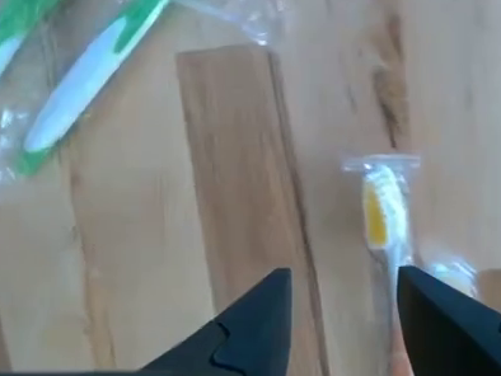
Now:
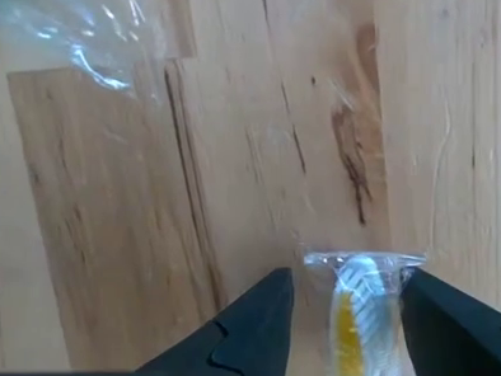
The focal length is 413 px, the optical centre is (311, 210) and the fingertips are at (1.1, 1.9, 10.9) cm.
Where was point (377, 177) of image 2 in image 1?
[402, 113]
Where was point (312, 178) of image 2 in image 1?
[359, 116]
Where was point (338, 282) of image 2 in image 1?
[368, 177]
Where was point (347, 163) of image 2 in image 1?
[383, 104]
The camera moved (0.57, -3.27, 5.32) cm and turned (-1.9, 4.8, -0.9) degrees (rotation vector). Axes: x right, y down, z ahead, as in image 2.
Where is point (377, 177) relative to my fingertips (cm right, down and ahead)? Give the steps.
Match in image 1: (402, 113)
Lens distortion: small
Corrected for the turn = (402, 113) rotated by (1.9, -4.8, 0.9) degrees = (368, 101)
Parallax in y = 101 − 177 = -76 px
Pixels from centre = 101 − 210 = -109 px
Depth = (focal length × move down − pixels from centre × move ahead) / parallax = (413 × (-3.27) − (-109) × 5.32) / (-76) = (-1350.51 − (-579.88)) / (-76) = -770.63 / (-76) = 10.1 cm
Right of the camera = (x − centre x) × depth / focal length = (377 − 311) × 10.1 / 413 = 1.6 cm
Down from the camera = (y − centre y) × depth / focal length = (177 − 210) × 10.1 / 413 = -0.8 cm
From the fingertips = (right, down, depth) − fingertips = (1.6, -0.8, 10.1) − (1.1, 1.9, 10.9) = (0.5, -2.7, -0.8) cm
Between the fingers? no
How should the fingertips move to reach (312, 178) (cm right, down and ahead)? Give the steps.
Match in image 1: (359, 116)
Lens distortion: small
Corrected for the turn = (359, 116) rotated by (1.9, -4.8, 0.9) degrees = (326, 103)
Parallax in y = 103 − 178 = -75 px
Pixels from centre = 103 − 210 = -107 px
Depth = (focal length × move down − pixels from centre × move ahead) / parallax = (413 × (-3.27) − (-107) × 5.32) / (-75) = (-1350.51 − (-569.24)) / (-75) = -781.27 / (-75) = 10.4 cm
Right of the camera = (x − centre x) × depth / focal length = (312 − 311) × 10.4 / 413 = 0.0 cm
Down from the camera = (y − centre y) × depth / focal length = (178 − 210) × 10.4 / 413 = -0.8 cm
From the fingertips = (right, down, depth) − fingertips = (0.0, -0.8, 10.4) − (1.1, 1.9, 10.9) = (-1.1, -2.7, -0.5) cm
Between the fingers? no
